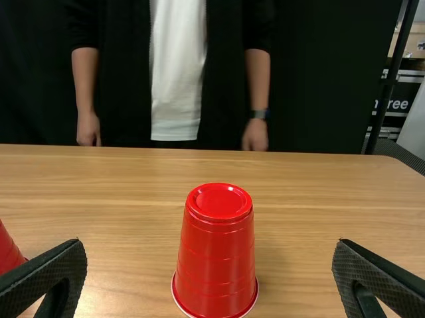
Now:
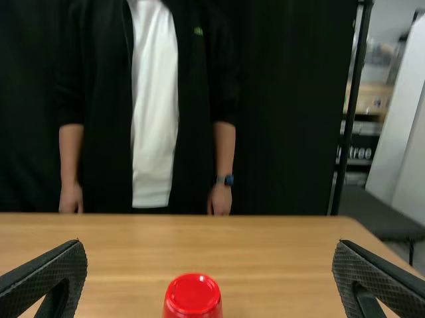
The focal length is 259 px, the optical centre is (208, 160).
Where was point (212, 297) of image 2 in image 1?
[242, 206]
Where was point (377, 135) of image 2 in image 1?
[418, 83]
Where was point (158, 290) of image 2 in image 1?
[178, 214]
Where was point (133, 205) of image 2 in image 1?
[153, 138]
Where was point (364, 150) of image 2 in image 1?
[400, 102]
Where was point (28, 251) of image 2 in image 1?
[43, 176]
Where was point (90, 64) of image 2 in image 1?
out of view
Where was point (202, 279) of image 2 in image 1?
[230, 189]
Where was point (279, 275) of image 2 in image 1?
[312, 205]
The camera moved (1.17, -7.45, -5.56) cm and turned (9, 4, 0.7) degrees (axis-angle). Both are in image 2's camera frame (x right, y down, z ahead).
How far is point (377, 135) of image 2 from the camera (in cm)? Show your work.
In image 1: (418, 83)
Lens distortion: small
Without the rotation = (418, 83) rotated by (-9, -4, -0.7) degrees = (383, 126)
Parallax in y = 126 - 135 = -9 px, too small to triangulate
Depth by eye ≈ 226.6 cm
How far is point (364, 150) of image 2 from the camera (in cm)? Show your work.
In image 1: (400, 102)
Lens distortion: small
Without the rotation = (400, 102) rotated by (-9, -4, -0.7) degrees = (369, 143)
Parallax in y = 143 - 150 = -7 px, too small to triangulate
Depth by eye ≈ 231.0 cm
